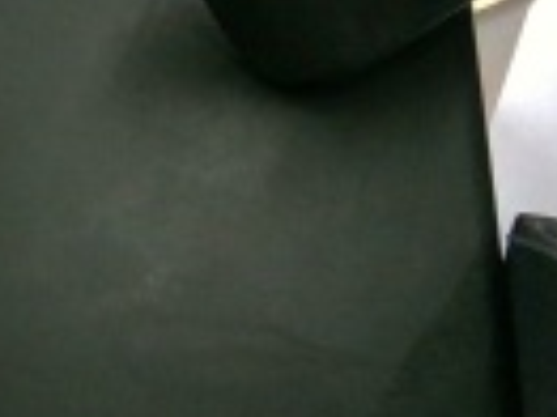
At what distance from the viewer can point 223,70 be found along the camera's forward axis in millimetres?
92

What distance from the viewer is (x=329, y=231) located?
9.0 centimetres

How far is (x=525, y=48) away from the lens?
0.300 metres

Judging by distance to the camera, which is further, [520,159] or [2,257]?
[520,159]

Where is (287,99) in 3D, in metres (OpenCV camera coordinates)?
(0.000, -0.010, 0.092)

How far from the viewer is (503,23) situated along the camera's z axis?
0.574ft

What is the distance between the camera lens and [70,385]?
81 millimetres

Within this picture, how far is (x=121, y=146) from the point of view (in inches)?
3.44

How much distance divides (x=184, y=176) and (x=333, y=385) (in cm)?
2.3

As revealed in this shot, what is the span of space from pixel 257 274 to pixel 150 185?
1.3cm

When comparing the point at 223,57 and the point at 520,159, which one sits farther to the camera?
the point at 520,159

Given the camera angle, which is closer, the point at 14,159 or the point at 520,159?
the point at 14,159

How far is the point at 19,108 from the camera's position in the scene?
0.283ft

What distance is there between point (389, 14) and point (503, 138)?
0.199 metres

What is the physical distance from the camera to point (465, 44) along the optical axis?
98mm

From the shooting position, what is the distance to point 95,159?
87mm

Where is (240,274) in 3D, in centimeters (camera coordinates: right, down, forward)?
(-0.4, 0.6, 8.7)

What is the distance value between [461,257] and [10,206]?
0.138ft

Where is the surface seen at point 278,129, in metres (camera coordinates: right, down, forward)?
(0.000, -0.007, 0.091)

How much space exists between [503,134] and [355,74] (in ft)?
0.633
